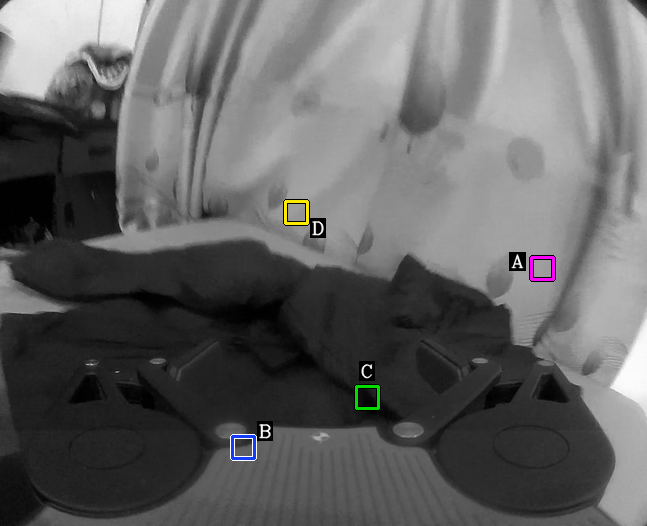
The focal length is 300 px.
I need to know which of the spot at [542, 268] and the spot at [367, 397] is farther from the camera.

the spot at [542, 268]

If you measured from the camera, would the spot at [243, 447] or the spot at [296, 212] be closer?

the spot at [243, 447]

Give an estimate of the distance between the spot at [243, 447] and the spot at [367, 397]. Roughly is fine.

25 cm

